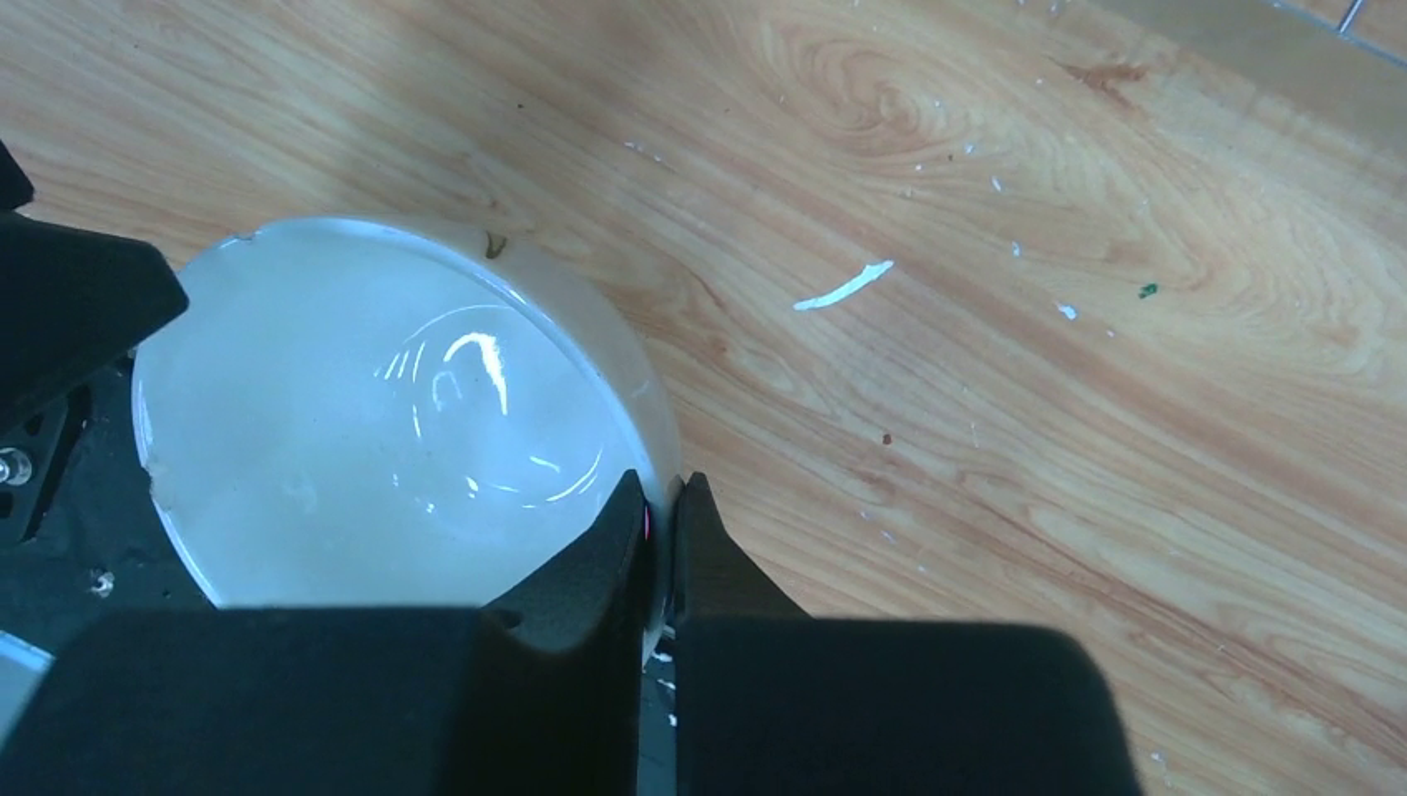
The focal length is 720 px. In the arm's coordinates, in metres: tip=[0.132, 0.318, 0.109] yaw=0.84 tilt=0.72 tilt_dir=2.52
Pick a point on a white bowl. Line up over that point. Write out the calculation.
White bowl: at (402, 405)
Going straight down, the gripper lands at: (705, 410)
Offset right in the picture ≈ -0.069 m
Offset up in the picture ≈ 0.013 m
Picture right, in the arm's axes = (cos(yaw), sin(yaw)) = (cos(0.84), sin(0.84)) = (0.667, 0.745)
Picture up, in the arm's axes = (-sin(yaw), cos(yaw)) = (-0.745, 0.667)
Move = offset right · picture right + offset up · picture up = -0.069 · (0.667, 0.745) + 0.013 · (-0.745, 0.667) = (-0.056, -0.043) m
Target = tip + move = (0.132, 0.318) + (-0.056, -0.043) = (0.076, 0.275) m
Length of the move = √((-0.056)² + (-0.043)²) = 0.071 m
Lined up to begin with (within 0.02 m)? 0.071 ≥ 0.02, so no
